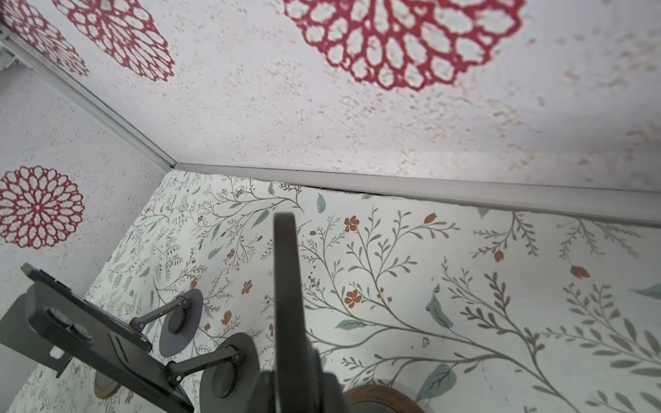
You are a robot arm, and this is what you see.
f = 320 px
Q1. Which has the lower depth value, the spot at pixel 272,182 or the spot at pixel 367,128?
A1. The spot at pixel 367,128.

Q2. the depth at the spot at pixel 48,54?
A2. About 58.0 centimetres.

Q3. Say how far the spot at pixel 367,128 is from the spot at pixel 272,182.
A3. About 18.1 centimetres.

